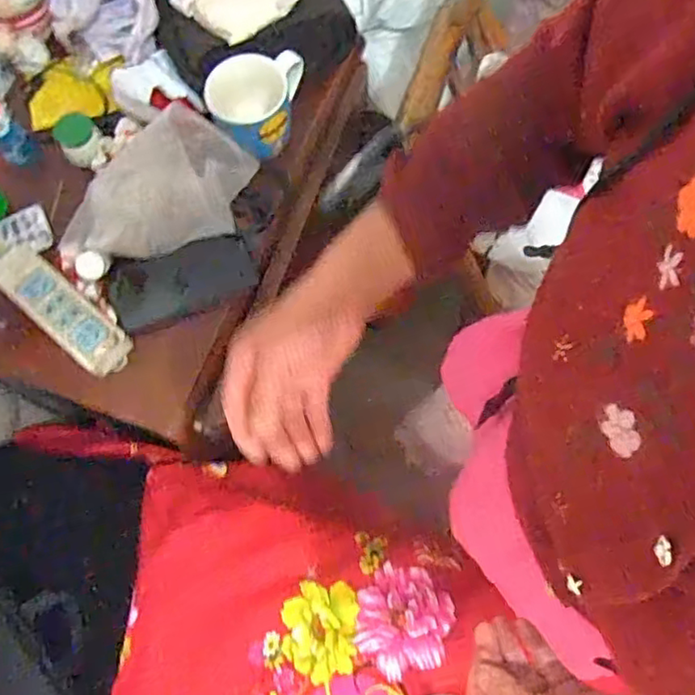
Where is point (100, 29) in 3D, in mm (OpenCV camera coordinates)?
(-304, -392, 772)

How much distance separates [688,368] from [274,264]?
24.26 inches

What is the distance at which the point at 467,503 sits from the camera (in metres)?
0.625

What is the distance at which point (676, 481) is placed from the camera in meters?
0.215

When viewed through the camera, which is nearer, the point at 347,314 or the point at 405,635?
the point at 347,314

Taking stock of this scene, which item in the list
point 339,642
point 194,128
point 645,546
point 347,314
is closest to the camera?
point 645,546

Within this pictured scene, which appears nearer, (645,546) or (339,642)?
(645,546)

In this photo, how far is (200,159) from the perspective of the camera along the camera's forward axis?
61.4 cm

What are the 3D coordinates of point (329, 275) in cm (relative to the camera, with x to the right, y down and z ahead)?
(-1.2, -4.8, 41.7)

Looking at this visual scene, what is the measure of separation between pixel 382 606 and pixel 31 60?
806 millimetres

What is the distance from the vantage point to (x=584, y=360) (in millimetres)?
262

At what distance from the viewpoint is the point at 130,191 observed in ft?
2.156

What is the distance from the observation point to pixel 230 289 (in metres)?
0.771

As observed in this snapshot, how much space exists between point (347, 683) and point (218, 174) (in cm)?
56.9

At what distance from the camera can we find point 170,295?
752 millimetres

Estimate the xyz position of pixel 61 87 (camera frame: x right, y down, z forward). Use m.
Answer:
(-0.358, -0.325, 0.785)

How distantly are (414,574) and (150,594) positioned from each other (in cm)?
32.6

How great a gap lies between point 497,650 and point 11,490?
0.644 m

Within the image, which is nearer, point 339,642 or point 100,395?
point 339,642

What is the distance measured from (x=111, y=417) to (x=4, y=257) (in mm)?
244

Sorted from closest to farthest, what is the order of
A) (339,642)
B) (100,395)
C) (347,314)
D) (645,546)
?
(645,546) < (347,314) < (339,642) < (100,395)

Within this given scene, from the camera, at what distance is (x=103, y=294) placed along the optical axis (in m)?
0.727

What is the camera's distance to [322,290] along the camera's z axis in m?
0.418
